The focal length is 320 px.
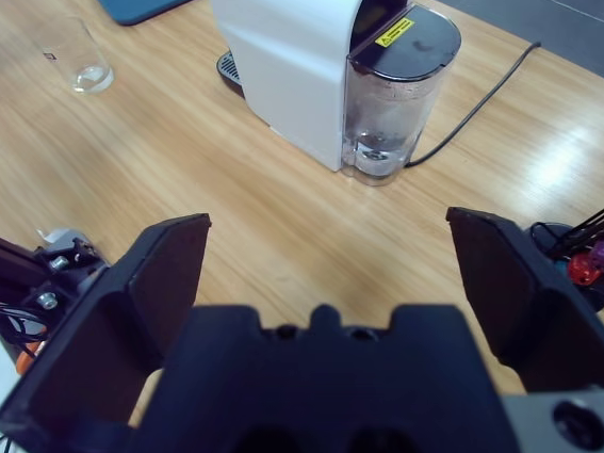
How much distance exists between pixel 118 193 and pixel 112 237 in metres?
0.064

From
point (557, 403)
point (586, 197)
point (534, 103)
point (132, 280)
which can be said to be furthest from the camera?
point (534, 103)

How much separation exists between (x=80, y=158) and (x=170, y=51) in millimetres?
238

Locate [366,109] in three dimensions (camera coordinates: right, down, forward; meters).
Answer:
(0.063, -0.114, 0.306)

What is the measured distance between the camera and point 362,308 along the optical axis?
0.342 meters

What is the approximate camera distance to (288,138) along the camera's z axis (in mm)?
448

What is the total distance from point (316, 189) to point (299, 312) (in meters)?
0.161

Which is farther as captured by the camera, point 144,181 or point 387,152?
point 144,181

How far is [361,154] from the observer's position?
1.218ft

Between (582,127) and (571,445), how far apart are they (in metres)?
0.563

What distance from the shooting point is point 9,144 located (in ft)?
1.599

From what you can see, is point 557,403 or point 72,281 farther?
point 72,281

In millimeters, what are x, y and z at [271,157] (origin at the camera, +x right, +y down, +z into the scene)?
(-42, -96, 444)

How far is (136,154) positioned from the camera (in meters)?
0.461

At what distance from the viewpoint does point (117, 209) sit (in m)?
0.423

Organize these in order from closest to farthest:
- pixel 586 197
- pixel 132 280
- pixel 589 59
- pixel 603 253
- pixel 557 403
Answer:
1. pixel 557 403
2. pixel 132 280
3. pixel 603 253
4. pixel 586 197
5. pixel 589 59

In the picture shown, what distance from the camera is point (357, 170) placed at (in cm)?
40.0

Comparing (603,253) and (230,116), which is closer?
(603,253)

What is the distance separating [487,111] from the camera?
1.486ft

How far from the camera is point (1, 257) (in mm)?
291

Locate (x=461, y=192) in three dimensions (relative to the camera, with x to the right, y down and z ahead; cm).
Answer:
(20.7, -4.4, 39.8)

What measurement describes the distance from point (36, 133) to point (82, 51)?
14.1cm

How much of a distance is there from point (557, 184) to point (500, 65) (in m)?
0.230
